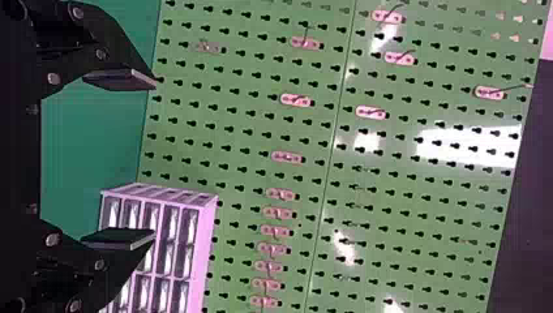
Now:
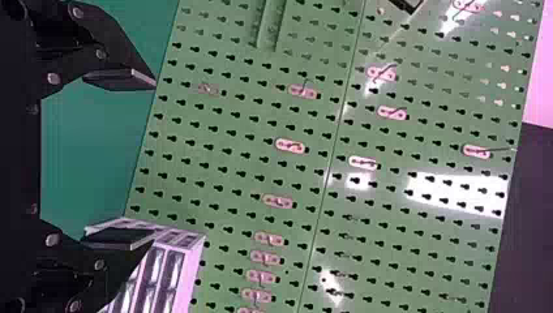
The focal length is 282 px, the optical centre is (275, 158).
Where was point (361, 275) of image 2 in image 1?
[373, 224]
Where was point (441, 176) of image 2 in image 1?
[452, 121]
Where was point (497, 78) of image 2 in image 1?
[513, 11]
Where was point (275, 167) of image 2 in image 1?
[282, 123]
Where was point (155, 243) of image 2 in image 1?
[170, 202]
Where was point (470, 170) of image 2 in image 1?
[482, 112]
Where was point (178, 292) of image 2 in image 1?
[196, 248]
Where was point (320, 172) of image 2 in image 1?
[327, 125]
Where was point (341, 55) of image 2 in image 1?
[342, 1]
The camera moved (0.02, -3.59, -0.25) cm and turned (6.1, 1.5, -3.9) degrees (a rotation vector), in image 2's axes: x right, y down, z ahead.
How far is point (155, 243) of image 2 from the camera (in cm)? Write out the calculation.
In image 1: (170, 202)
Lens distortion: small
With the camera's turn undone = (170, 202) rotated by (-6.1, -1.5, 3.9) degrees = (155, 226)
Disparity in y = 226 - 243 = -17 px
Pixels from centre = 226 - 158 = 68 px
Depth = (focal length · move down - pixels from centre · move ahead) / disparity = (282 · (-3.59) - 68 · (-0.25)) / (-17) = (-1012.38 - (-17)) / (-17) = -995.38 / (-17) = 58.6 cm
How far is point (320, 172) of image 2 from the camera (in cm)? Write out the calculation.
In image 1: (327, 125)
Lens distortion: small
With the camera's turn undone = (327, 125) rotated by (-6.1, -1.5, 3.9) degrees = (320, 159)
Disparity in y = 159 - 172 = -13 px
Pixels from centre = 159 - 158 = 1 px
Depth = (focal length · move down - pixels from centre · move ahead) / disparity = (282 · (-3.59) - 1 · (-0.25)) / (-13) = (-1012.38 - (-0.25)) / (-13) = -1012.13 / (-13) = 77.9 cm
